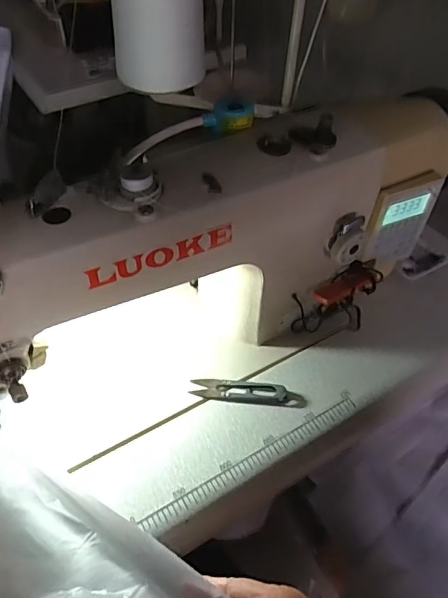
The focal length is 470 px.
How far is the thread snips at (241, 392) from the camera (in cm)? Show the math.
Edge pixels: (190, 390), (304, 399)
Real size ~ 12.1 cm
Size in the image = sqrt((304 - 190)**2 + (399 - 390)**2) = 114 px
Depth = focal length * real size / size in the image = 470 * 12.1 / 114 = 49.9 cm
